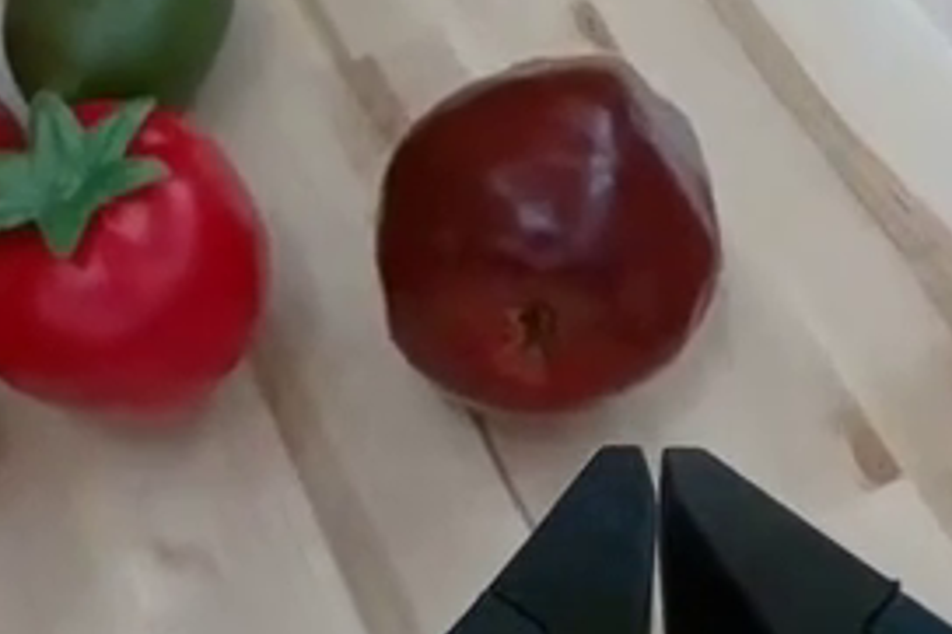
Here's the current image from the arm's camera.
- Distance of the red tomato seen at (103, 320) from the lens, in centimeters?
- The red tomato seen at (103, 320) sits about 22.8 cm away.
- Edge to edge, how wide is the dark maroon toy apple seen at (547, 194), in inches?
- It measures about 2.9 in.
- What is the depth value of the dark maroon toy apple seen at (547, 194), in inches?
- Somewhere near 8.8 in.
